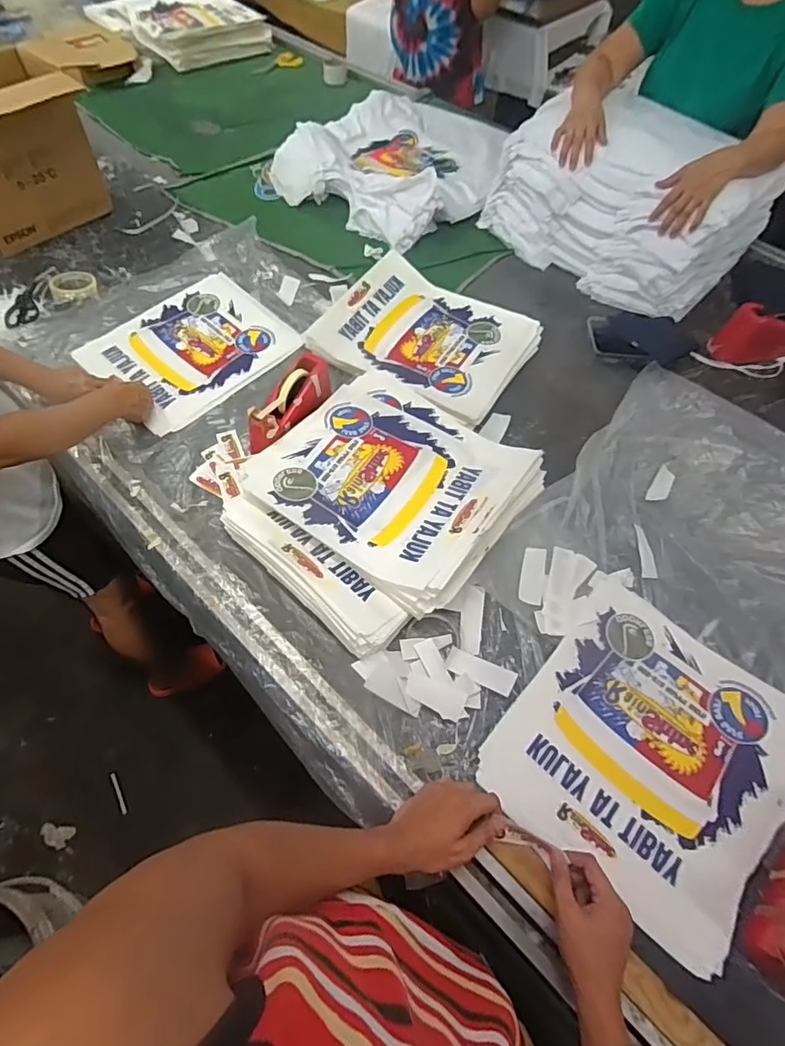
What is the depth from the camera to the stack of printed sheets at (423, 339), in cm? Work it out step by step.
Opposite edges: (341, 297), (512, 380)
Actual size across the line of sight ~ 39.2 cm
Apparent size = sqrt((512 - 341)**2 + (380 - 297)**2) = 190 px
Focal length ~ 520 px
Distance = focal length * actual size / apparent size = 520 * 39.2 / 190 = 107.3 cm
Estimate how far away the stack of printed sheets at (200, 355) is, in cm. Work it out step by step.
Opposite edges: (150, 431), (298, 332)
Actual size across the line of sight ~ 37.1 cm
Apparent size = sqrt((298 - 150)**2 + (431 - 332)**2) = 178 px
Distance = focal length * actual size / apparent size = 520 * 37.1 / 178 = 108.4 cm
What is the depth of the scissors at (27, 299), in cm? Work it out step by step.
Opposite edges: (55, 267), (12, 329)
Actual size across the line of sight ~ 16.7 cm
Apparent size = sqrt((55 - 12)**2 + (329 - 267)**2) = 75 px
Distance = focal length * actual size / apparent size = 520 * 16.7 / 75 = 115.8 cm
